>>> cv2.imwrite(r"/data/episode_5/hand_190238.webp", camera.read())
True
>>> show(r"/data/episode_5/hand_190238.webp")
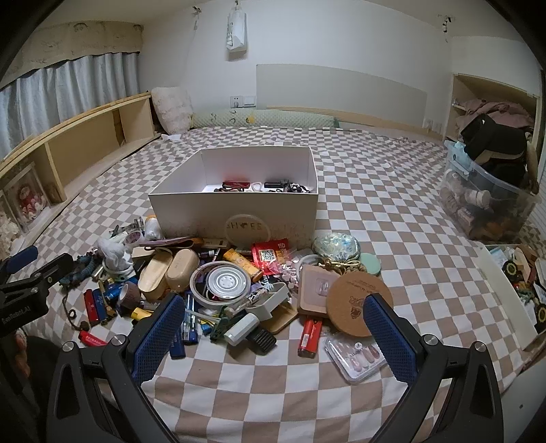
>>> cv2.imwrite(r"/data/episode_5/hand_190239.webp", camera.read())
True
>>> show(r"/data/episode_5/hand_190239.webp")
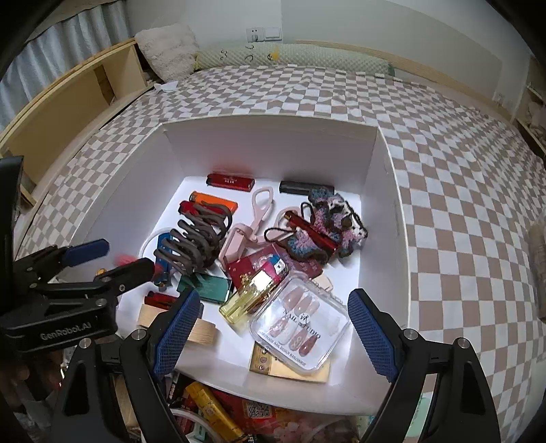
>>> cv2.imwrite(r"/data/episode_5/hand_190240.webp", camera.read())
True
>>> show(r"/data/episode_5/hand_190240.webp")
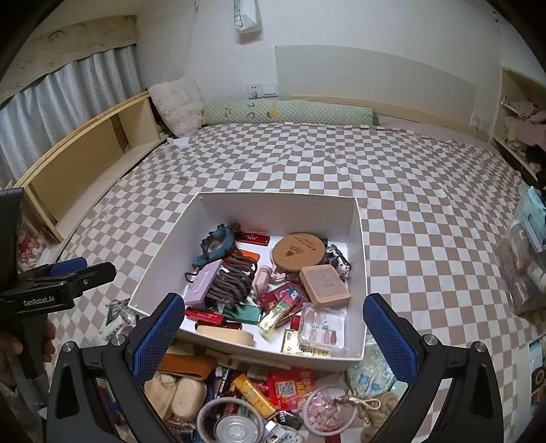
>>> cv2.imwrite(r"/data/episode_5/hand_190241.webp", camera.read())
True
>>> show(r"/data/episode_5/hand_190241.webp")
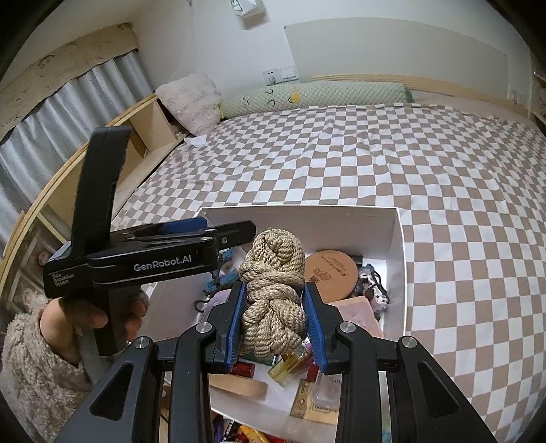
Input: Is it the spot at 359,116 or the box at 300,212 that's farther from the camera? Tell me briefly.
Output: The farther one is the spot at 359,116.
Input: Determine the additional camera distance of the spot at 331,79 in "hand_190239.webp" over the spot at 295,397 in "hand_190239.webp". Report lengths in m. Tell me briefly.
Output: The spot at 331,79 in "hand_190239.webp" sits 0.474 metres further back.
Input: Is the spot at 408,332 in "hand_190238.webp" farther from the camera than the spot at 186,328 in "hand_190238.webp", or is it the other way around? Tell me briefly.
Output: That's the spot at 186,328 in "hand_190238.webp".
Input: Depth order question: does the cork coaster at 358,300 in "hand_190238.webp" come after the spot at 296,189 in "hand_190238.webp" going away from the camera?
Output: No
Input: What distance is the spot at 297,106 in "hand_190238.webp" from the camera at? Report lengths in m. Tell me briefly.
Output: Its depth is about 1.164 metres.
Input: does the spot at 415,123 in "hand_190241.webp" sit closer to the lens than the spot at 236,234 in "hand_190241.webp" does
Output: No
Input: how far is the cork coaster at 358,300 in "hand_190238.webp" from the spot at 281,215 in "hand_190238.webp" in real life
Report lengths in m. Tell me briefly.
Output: The distance is about 0.176 metres.
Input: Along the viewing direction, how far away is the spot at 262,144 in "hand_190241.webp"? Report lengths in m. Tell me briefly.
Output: Close to 0.677 metres.
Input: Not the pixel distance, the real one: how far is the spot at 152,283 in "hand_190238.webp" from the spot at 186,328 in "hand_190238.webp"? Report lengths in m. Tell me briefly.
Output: Estimated: 0.090 metres.
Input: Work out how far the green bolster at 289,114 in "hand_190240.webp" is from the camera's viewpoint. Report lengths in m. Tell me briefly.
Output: Around 0.902 metres.
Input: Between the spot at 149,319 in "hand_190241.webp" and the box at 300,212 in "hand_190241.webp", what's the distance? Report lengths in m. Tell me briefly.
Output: Roughly 0.266 metres in a straight line.
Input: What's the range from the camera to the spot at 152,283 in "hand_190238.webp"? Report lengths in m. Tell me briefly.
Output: Approximately 0.276 metres.
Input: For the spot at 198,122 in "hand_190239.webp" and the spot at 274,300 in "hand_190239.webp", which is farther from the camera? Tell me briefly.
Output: The more distant is the spot at 198,122 in "hand_190239.webp".
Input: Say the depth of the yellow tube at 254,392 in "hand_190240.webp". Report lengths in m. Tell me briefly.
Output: 0.228 metres.
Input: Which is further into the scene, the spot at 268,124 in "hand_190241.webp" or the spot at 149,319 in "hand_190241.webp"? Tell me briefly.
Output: The spot at 268,124 in "hand_190241.webp" is the farther one.
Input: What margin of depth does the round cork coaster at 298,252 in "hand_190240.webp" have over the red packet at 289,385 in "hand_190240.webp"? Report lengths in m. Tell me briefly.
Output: 0.148 metres.
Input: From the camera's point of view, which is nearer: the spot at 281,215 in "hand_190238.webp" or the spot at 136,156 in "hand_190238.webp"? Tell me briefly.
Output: The spot at 281,215 in "hand_190238.webp".
